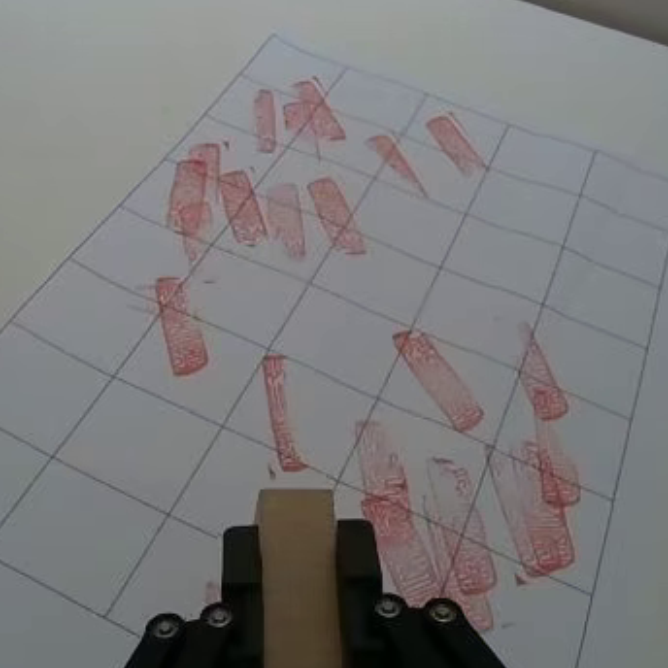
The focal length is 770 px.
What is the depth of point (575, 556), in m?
0.228
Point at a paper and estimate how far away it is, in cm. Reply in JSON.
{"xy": [377, 292], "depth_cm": 27.7}
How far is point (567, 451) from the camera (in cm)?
24.7
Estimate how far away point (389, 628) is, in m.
0.150
